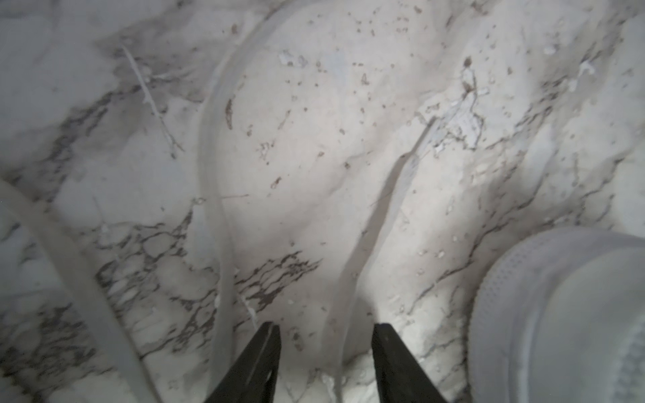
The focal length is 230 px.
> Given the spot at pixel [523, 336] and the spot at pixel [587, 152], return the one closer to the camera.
the spot at pixel [523, 336]
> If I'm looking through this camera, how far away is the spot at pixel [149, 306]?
9.5 cm
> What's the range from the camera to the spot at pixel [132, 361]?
9.5 cm
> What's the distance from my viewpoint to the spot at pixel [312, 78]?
9.9 cm
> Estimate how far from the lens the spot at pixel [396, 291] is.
10.2 cm
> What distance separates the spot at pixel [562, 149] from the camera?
10.5 cm
